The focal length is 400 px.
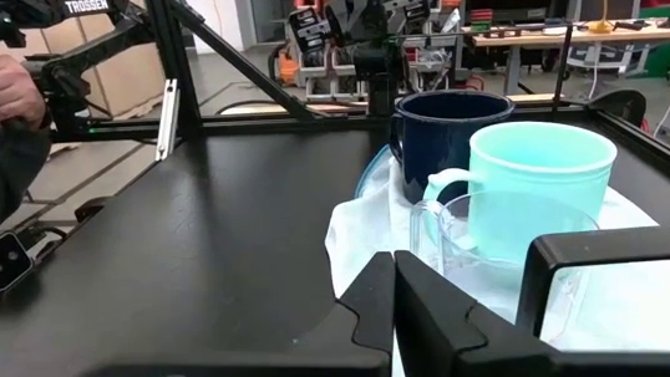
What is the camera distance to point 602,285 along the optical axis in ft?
0.845

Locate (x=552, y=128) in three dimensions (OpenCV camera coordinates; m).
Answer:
(0.153, -0.042, 0.274)

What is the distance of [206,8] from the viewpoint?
482.2cm

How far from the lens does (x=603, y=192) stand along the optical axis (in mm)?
239

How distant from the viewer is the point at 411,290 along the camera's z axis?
0.079 metres

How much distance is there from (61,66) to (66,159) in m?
2.909

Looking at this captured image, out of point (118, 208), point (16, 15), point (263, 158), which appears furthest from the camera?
point (16, 15)

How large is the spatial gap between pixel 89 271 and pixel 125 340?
0.408 feet

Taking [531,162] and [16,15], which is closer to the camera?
[531,162]

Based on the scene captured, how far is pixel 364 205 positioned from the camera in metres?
0.395

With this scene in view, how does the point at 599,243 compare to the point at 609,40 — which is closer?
the point at 599,243

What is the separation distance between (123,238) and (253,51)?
4.709 m

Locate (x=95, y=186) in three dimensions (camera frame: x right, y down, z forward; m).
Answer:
(-1.575, -0.015, 2.707)

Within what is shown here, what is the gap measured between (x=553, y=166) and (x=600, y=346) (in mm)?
120

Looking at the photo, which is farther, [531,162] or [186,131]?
[186,131]

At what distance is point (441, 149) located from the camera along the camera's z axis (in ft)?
1.084

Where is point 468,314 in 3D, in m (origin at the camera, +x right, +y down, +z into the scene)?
(0.023, 0.021, 0.067)

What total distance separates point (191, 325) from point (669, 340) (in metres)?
0.323

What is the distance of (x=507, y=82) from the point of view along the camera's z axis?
245.9cm

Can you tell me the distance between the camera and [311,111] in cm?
74.6

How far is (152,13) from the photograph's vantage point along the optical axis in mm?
674

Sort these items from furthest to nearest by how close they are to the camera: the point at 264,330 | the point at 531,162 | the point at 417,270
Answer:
the point at 264,330
the point at 531,162
the point at 417,270

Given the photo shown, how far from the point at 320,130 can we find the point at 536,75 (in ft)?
12.446
